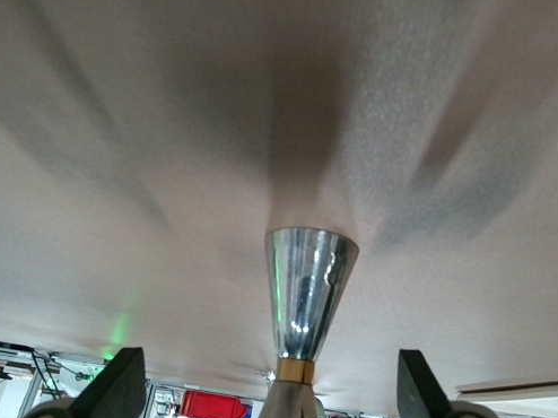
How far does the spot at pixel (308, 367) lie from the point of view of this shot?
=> Approximately 16.9 cm
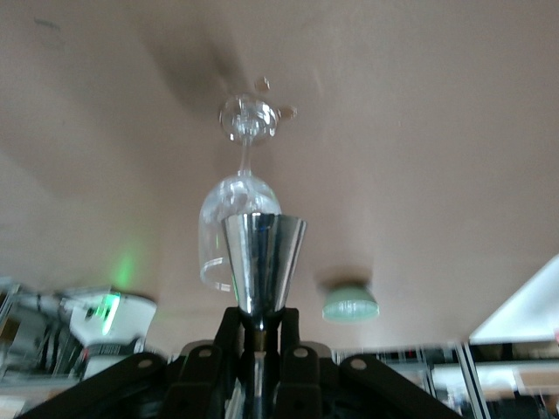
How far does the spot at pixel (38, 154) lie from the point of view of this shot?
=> Approximately 43.7 cm
